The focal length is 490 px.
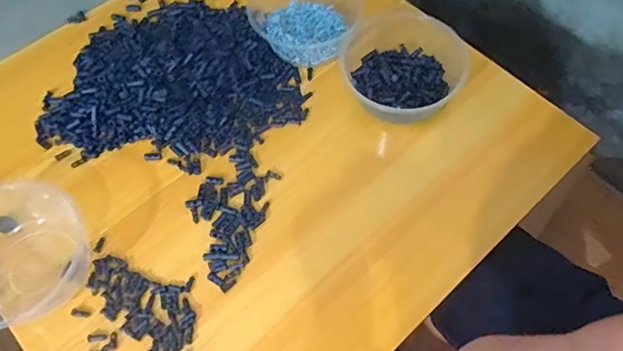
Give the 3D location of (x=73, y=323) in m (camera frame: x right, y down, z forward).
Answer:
(-0.226, 0.143, 0.484)

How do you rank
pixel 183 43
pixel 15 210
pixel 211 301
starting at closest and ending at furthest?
1. pixel 211 301
2. pixel 15 210
3. pixel 183 43

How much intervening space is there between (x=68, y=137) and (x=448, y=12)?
829 mm

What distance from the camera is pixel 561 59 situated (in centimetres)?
94.7

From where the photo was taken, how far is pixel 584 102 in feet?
3.16

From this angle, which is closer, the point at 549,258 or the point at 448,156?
the point at 549,258

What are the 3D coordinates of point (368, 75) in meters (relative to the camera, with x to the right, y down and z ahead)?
(0.067, -0.114, 0.565)

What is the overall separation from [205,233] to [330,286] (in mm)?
143

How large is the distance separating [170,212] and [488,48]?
82.7 centimetres

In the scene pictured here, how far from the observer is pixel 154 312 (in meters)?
0.48

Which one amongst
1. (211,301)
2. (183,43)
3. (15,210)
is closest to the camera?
(211,301)

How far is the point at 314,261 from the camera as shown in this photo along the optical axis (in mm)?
496

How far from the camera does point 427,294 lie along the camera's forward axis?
1.600 ft

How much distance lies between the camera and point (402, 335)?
469mm

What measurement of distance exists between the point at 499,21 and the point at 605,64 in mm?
233

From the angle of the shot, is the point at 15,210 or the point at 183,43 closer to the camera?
the point at 15,210

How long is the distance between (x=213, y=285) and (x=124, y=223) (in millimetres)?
126

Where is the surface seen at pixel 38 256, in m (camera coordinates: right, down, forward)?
(-0.281, 0.086, 0.531)

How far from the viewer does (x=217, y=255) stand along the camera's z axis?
50.4 cm

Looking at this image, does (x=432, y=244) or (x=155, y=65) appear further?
(x=155, y=65)

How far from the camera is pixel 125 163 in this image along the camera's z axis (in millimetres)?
580

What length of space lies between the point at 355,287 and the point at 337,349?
0.06 meters

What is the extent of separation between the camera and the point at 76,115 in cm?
58.9
